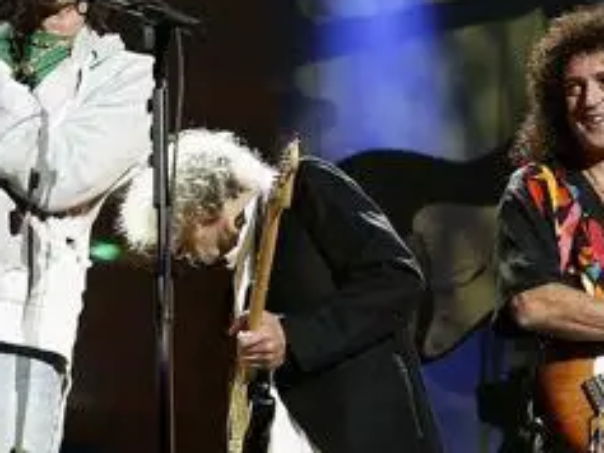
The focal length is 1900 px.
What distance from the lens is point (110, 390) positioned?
244 inches

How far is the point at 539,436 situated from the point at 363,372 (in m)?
0.43

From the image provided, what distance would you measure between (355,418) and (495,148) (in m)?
2.73

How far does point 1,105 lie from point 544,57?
197cm

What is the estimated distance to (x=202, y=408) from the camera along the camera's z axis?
6.34m

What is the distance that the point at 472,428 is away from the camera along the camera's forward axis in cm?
682

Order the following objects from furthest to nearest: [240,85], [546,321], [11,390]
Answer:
[240,85] > [546,321] > [11,390]

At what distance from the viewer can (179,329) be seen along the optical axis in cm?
632

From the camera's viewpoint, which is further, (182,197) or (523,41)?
(523,41)

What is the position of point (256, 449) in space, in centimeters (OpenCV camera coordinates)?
(-11, 52, 446)

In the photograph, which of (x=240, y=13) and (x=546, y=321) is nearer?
(x=546, y=321)

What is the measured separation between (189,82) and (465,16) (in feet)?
3.81

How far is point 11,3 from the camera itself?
3706 millimetres

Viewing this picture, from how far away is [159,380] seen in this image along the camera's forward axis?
3.32 meters

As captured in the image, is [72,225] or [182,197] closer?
[72,225]

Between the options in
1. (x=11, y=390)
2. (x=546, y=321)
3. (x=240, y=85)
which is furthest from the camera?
(x=240, y=85)

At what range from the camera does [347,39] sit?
22.3 feet

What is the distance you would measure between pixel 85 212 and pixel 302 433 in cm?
104

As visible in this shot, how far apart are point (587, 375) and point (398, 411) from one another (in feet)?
1.44

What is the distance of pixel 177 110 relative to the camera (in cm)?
362

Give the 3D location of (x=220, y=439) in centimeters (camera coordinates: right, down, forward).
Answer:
(-27, 71, 634)

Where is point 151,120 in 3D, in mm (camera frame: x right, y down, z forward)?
(-276, -195, 3486)

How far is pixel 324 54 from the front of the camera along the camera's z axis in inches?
266
